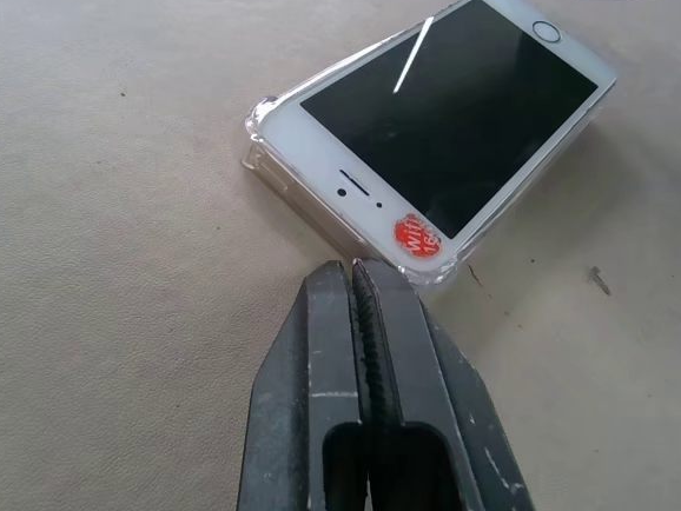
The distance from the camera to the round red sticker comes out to 0.11 m.
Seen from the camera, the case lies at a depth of 0.11 m.
